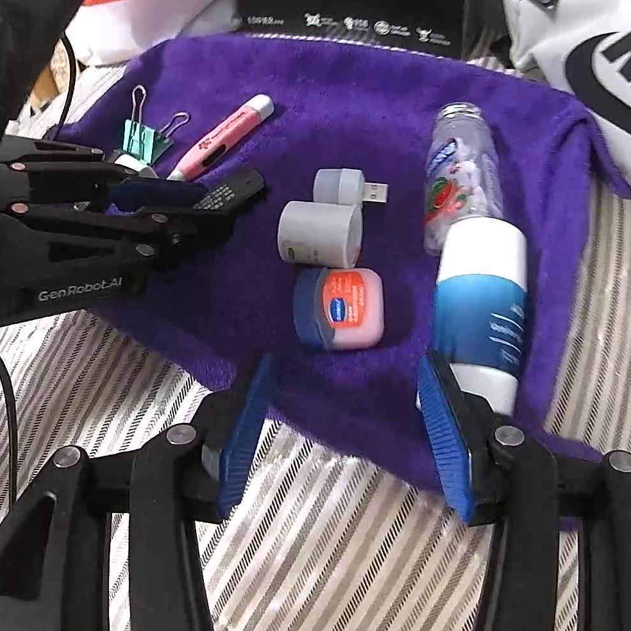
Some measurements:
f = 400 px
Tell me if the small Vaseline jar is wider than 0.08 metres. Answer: No
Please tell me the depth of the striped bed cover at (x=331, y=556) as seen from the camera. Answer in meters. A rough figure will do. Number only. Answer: 0.12
